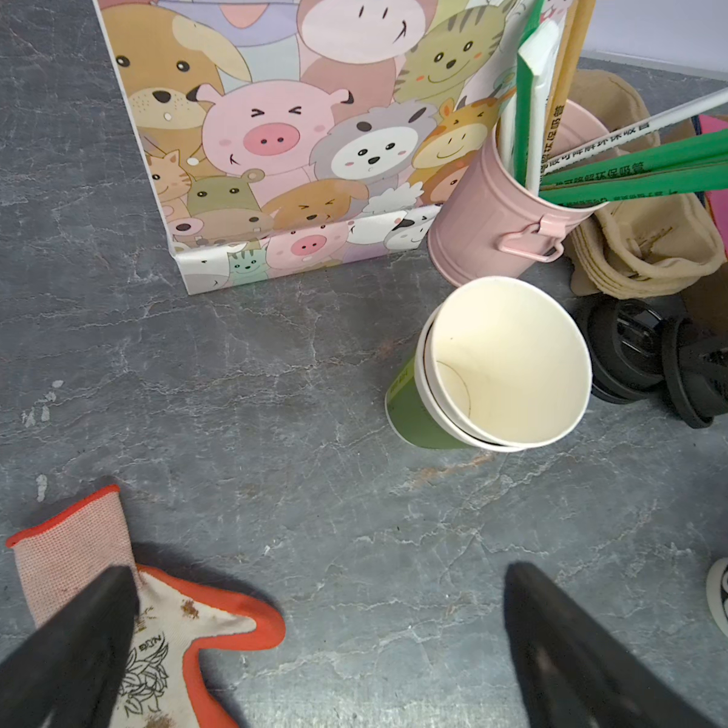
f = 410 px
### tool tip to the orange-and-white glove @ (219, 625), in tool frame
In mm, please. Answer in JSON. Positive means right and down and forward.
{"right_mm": -56, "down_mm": 164, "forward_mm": 94}

